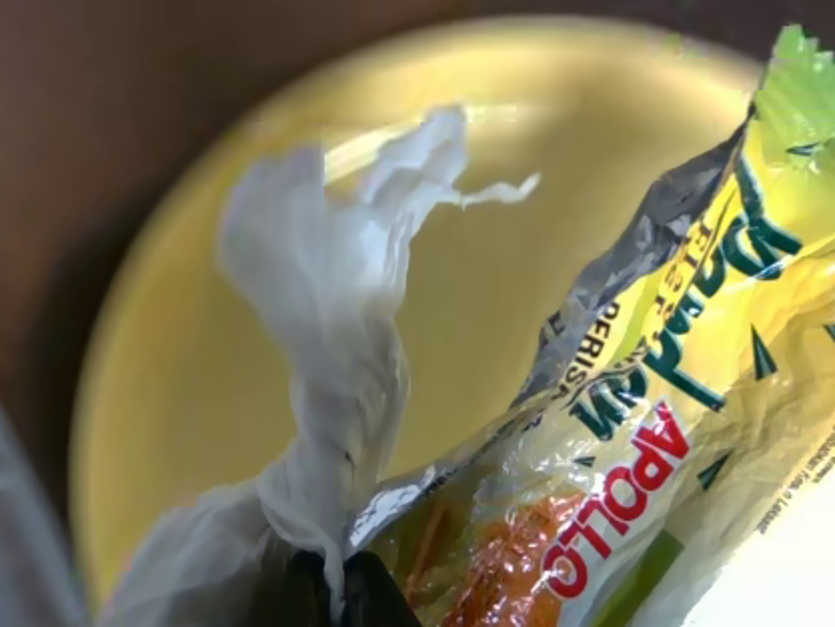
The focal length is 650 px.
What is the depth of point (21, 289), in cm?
17.2
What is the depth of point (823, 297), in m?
0.09
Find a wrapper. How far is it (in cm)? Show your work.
Location: (739, 333)
Edges: (570, 296), (793, 491)
Apparent size = √((793 - 570)² + (491 - 296)²) = 296 px
Actual size ≈ 4.2 cm
Depth = focal length · actual size / apparent size = 650 · 4.2 / 296 = 9.2 cm
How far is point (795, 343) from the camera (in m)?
0.09
